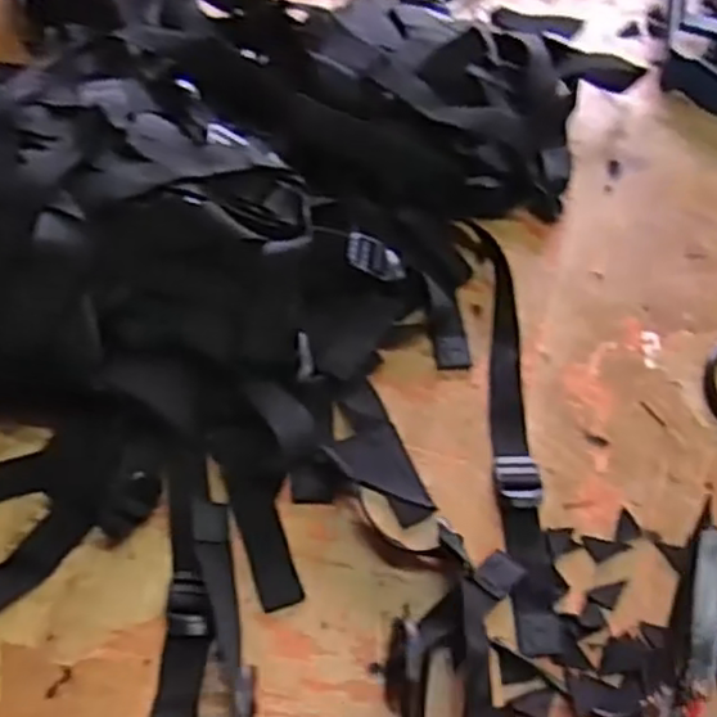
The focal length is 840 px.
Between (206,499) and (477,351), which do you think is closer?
(206,499)

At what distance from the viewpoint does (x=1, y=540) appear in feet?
1.59

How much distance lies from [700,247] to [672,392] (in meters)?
0.14

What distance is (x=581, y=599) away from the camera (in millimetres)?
486

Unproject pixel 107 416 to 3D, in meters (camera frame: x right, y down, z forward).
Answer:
(-0.145, 0.036, 0.500)

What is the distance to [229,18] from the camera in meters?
0.71

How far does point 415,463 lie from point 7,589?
0.25 metres

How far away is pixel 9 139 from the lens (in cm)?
53.1

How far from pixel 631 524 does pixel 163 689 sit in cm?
30.0

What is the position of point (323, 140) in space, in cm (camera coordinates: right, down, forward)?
(-2.3, -14.8, 61.5)

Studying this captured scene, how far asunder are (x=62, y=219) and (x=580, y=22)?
0.52 m

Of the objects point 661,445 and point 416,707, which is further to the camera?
point 661,445

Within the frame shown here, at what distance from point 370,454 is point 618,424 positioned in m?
0.17

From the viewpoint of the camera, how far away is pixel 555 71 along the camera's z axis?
715mm

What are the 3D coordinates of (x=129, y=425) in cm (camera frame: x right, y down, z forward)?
(-13.3, 4.1, 50.0)

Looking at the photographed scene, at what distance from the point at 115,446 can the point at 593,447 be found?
30.4cm

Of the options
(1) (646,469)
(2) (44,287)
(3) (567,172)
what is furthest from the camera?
(3) (567,172)

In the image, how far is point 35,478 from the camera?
503 mm

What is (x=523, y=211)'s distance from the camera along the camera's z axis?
2.158 ft

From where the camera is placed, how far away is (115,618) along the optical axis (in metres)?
0.47

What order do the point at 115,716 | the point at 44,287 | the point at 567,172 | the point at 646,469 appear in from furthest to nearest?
the point at 567,172 → the point at 646,469 → the point at 44,287 → the point at 115,716

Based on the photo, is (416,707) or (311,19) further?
(311,19)

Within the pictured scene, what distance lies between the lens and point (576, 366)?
1.925 ft
